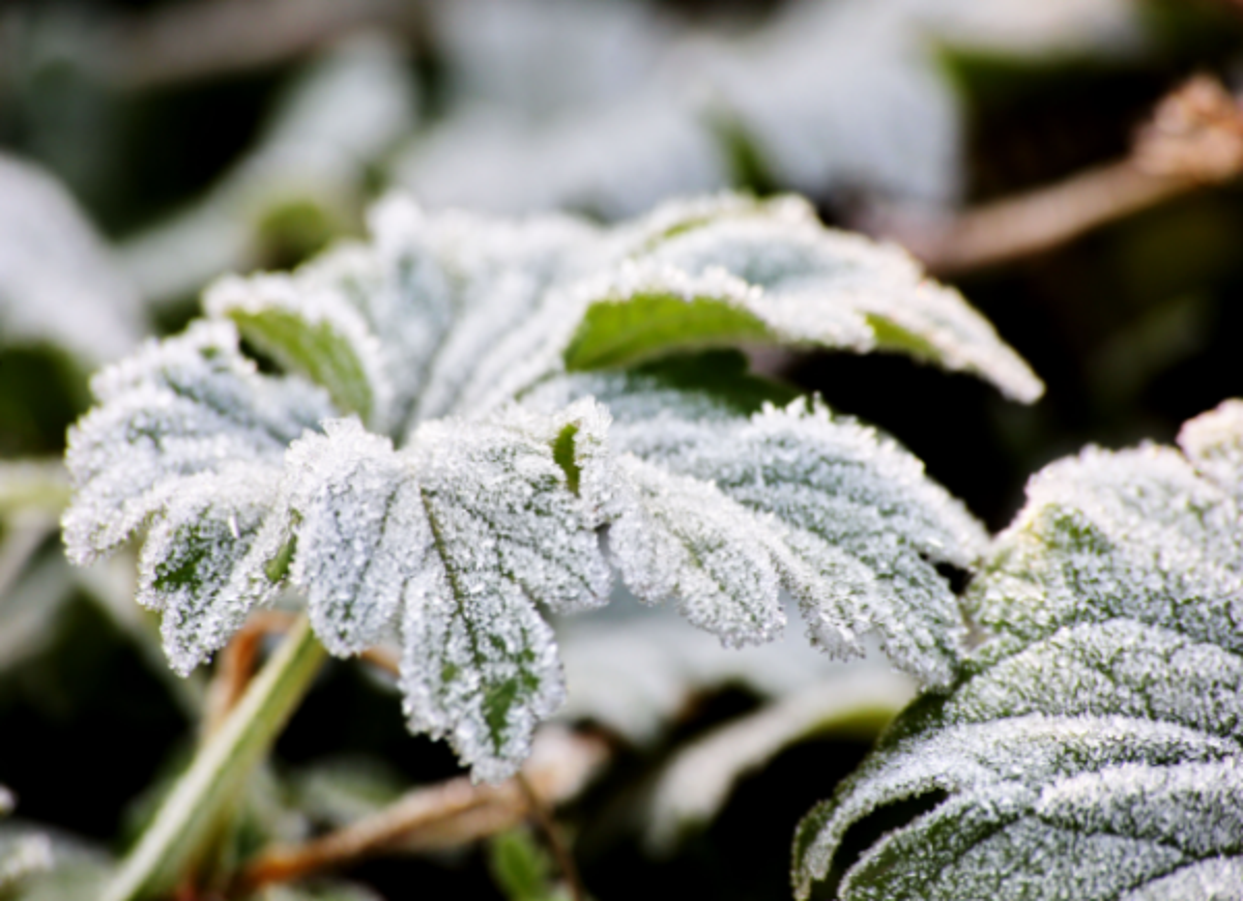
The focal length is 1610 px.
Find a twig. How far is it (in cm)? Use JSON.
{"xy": [442, 812], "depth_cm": 11.7}
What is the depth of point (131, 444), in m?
0.093
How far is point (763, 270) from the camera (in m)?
0.105
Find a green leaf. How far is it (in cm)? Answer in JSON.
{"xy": [765, 740], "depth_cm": 12.1}
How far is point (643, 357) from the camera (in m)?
0.101
